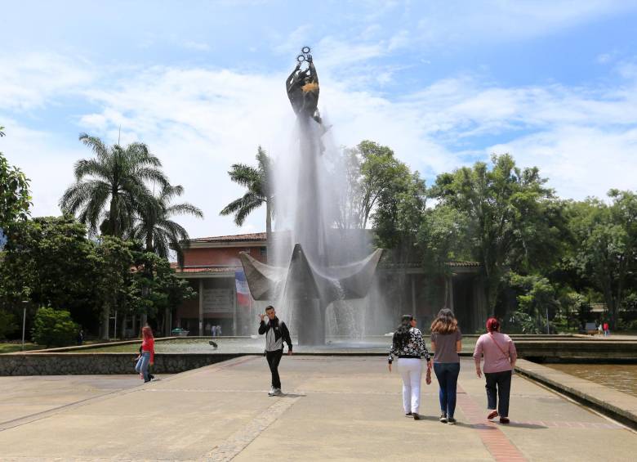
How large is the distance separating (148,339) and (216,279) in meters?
31.5

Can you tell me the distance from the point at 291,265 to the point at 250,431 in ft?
46.8

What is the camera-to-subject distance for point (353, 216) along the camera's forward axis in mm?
41250

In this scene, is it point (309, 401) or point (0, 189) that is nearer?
point (309, 401)

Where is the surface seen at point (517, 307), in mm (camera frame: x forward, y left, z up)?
(45375, -15088, -5824)

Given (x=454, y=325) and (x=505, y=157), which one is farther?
(x=505, y=157)

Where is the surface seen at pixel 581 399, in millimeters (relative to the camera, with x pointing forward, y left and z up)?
(8484, -3725, -2387)

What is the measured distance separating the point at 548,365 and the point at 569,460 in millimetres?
11398

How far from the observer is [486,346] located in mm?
7207

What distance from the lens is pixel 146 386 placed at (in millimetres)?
10117

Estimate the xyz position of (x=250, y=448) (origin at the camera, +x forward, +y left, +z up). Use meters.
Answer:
(5.43, 0.62, -1.97)

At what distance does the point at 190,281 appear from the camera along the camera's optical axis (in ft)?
145

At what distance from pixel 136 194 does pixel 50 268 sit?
9663 mm

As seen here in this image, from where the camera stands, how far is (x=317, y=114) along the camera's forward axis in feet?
78.7

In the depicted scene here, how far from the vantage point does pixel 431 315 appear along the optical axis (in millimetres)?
42719

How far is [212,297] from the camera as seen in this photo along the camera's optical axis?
44500 mm

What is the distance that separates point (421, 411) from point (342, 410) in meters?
1.03

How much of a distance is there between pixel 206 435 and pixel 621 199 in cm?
4803

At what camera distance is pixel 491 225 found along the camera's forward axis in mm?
40781

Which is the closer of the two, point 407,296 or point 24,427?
point 24,427

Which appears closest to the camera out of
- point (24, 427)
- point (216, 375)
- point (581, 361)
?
point (24, 427)

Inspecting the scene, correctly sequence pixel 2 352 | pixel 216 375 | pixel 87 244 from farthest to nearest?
1. pixel 87 244
2. pixel 2 352
3. pixel 216 375

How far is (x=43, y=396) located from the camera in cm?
1088
